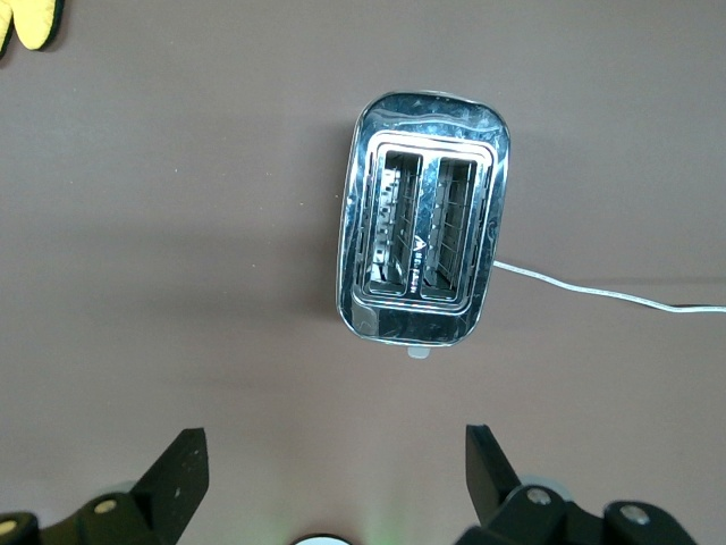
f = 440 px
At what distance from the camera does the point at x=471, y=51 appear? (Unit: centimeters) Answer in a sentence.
I'd estimate 56 cm.
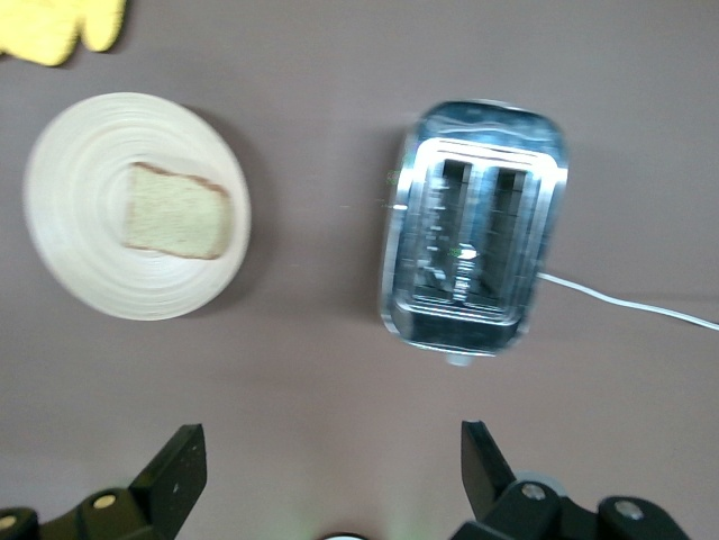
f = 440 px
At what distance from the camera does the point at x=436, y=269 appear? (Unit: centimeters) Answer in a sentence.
I'd estimate 50 cm.
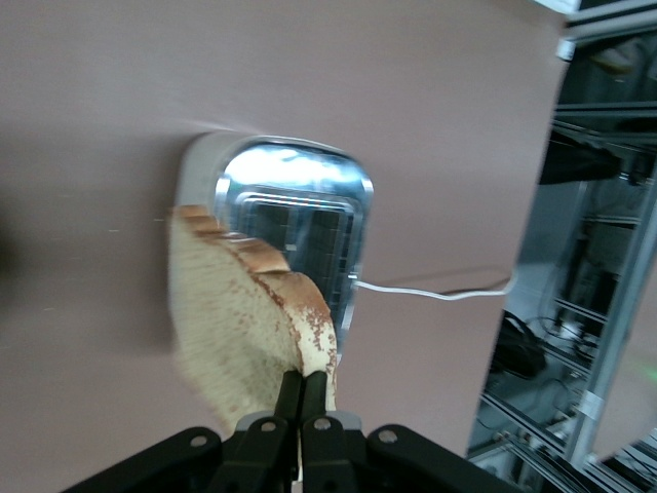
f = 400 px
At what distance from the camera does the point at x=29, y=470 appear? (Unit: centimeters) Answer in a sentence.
I'd estimate 47 cm.
